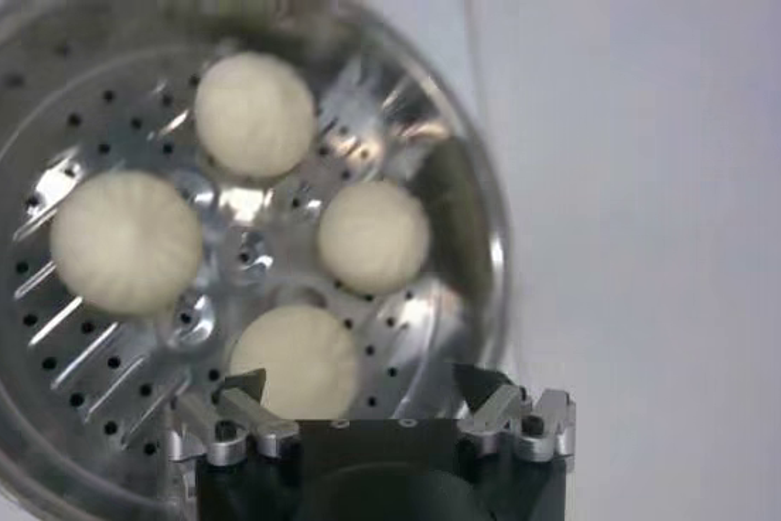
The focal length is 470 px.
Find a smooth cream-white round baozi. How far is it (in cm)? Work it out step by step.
Location: (126, 238)
Edges: (125, 172), (125, 313)
Size in pixels = 313 - 172 = 141 px
True size ≈ 6.9 cm
Distance from the camera = focal length * true size / size in pixels = 470 * 6.9 / 141 = 23.0 cm
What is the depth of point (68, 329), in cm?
24.6
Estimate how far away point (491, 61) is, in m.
0.551
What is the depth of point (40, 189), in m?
0.254
